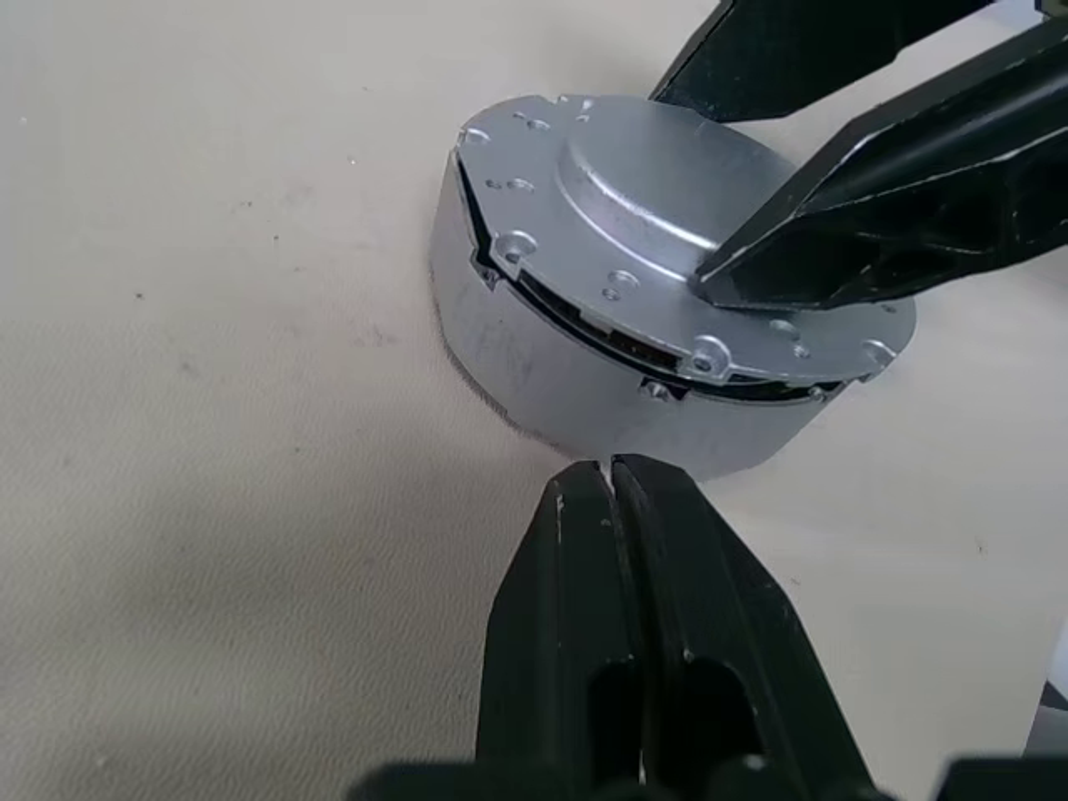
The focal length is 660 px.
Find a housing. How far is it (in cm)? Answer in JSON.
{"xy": [551, 376], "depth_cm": 11.8}
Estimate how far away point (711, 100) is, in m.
0.147
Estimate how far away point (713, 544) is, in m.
0.071
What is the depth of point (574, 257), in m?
0.115
